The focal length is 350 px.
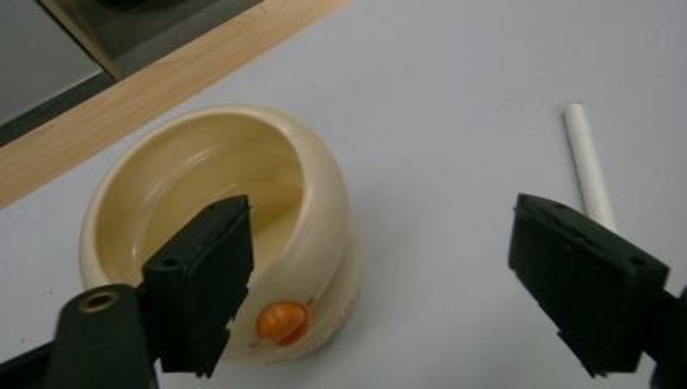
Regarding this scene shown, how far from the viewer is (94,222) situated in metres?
0.131

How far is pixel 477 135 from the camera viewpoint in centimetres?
24.3

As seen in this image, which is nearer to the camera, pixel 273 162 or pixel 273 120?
pixel 273 120

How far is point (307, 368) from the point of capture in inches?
7.45

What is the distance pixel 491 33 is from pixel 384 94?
0.107 meters

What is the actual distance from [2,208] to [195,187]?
0.206 metres

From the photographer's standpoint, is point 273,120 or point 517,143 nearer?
point 273,120

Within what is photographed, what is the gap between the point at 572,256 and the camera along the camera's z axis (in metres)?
0.073

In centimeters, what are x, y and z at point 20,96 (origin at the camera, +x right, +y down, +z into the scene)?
(-99.3, -30.2, 107.2)

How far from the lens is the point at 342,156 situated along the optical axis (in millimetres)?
249

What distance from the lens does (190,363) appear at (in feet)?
0.218

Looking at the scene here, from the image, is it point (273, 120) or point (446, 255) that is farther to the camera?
point (446, 255)

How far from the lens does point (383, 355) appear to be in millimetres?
187

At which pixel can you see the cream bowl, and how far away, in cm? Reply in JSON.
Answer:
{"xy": [316, 174], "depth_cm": 12.7}

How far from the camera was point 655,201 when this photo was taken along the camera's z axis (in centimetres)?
20.8

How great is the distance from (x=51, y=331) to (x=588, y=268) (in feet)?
0.919

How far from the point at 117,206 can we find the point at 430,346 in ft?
0.538

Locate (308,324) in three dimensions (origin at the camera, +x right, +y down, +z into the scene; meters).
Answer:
(-0.012, 0.044, 0.120)
